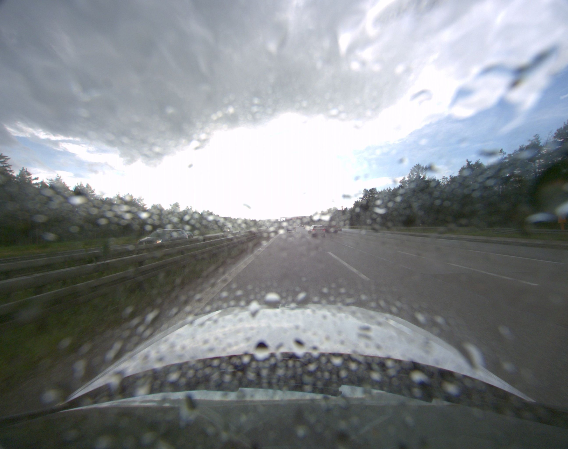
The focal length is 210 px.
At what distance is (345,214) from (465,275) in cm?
3073

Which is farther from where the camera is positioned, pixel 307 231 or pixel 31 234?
pixel 31 234

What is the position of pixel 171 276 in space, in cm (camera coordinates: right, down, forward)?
(-304, 137, 553)

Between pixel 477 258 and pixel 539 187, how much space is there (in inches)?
1191

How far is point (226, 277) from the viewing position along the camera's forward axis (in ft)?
19.5

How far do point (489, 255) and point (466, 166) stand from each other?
49.3 m

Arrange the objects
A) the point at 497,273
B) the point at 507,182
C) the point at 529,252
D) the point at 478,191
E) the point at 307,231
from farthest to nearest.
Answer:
1. the point at 478,191
2. the point at 507,182
3. the point at 307,231
4. the point at 529,252
5. the point at 497,273

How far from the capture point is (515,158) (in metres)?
30.9

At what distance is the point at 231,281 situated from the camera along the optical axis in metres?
5.70

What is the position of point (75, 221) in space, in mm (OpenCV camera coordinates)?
(-49662, -355, 49572)

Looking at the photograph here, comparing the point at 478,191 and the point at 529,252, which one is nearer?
the point at 529,252

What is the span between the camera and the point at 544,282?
494 cm

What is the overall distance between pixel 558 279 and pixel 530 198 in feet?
131

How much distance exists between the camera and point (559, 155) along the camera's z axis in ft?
82.0

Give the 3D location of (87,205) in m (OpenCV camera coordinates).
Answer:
(-48.39, -4.32, 51.37)

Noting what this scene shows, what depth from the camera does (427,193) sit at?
49.3 m

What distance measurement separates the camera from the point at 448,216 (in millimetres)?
43048

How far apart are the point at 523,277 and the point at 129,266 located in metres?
9.61

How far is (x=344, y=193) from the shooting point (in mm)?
35570

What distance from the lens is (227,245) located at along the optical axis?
10.6 metres

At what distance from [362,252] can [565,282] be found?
6.20 m

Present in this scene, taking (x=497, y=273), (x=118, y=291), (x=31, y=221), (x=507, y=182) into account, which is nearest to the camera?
(x=118, y=291)
